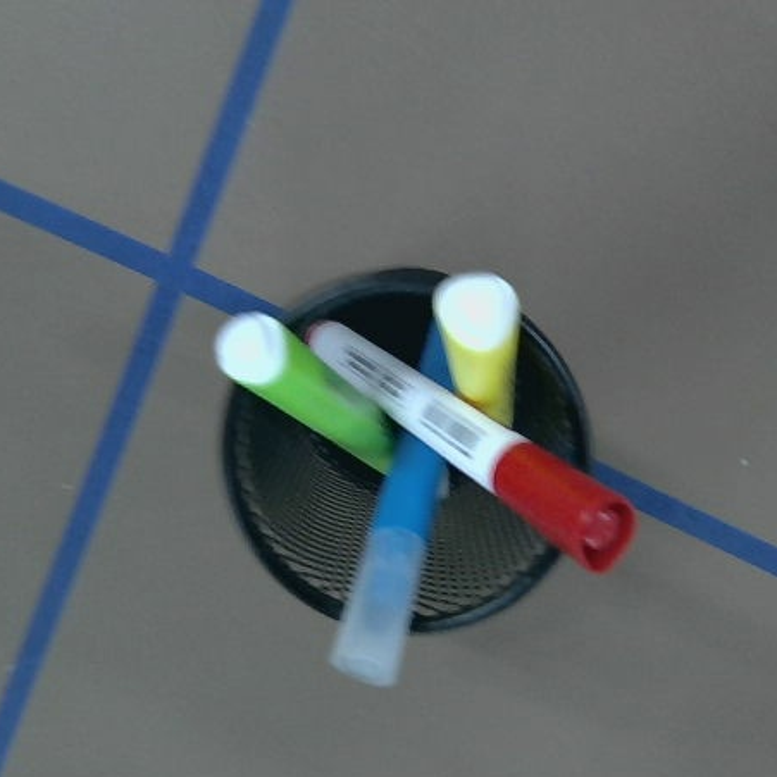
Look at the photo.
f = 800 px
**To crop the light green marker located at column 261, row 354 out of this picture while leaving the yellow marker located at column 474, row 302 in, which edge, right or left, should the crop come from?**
left

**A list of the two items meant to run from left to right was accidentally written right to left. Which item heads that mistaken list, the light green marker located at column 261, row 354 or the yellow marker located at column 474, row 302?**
the yellow marker

